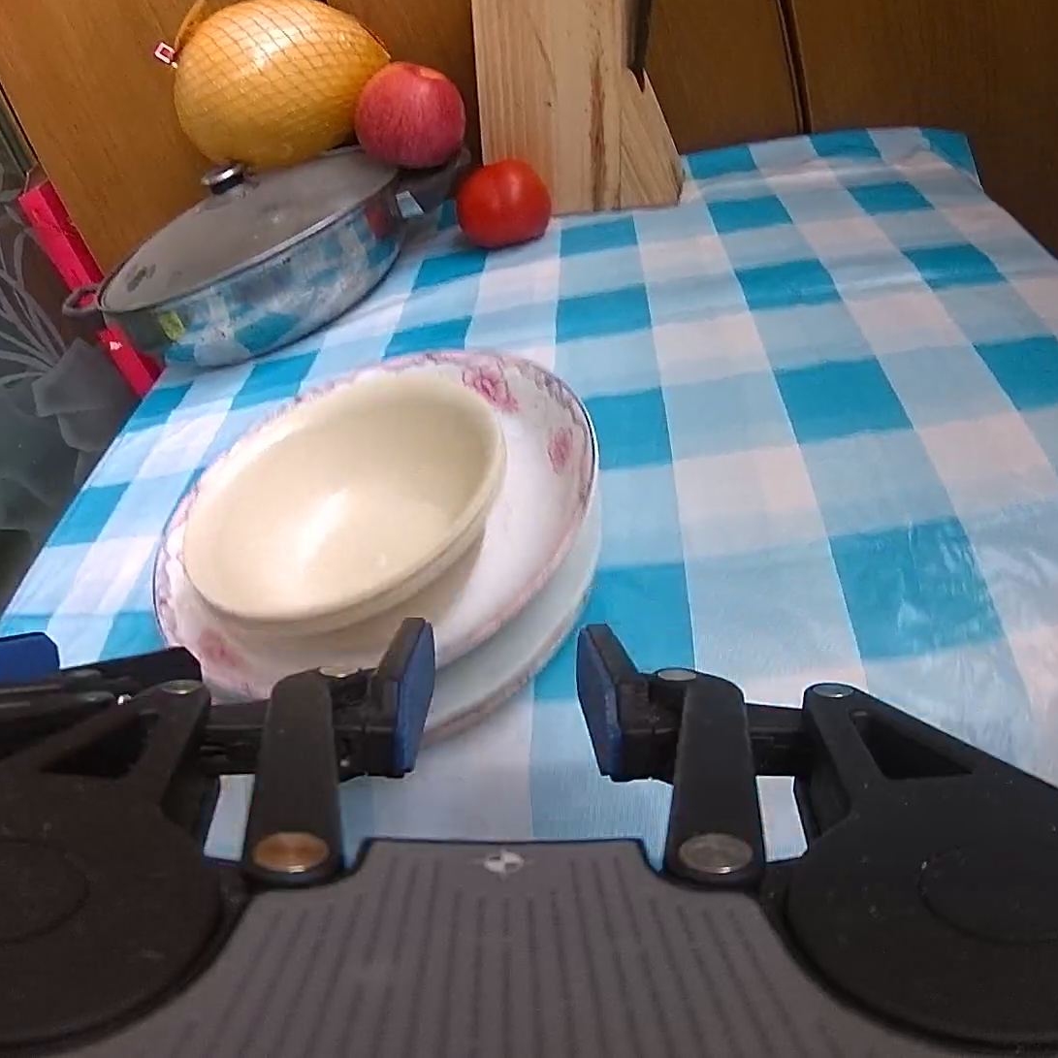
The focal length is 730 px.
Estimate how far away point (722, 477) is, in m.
0.30
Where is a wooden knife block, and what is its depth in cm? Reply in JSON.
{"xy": [560, 80], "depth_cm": 47.3}
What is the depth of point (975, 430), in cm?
27.1
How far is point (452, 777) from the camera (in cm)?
22.9
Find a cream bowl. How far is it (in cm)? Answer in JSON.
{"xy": [341, 511], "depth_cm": 27.8}
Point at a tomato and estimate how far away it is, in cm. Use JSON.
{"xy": [503, 203], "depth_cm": 49.8}
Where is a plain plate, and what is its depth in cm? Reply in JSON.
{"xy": [545, 623], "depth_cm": 23.0}
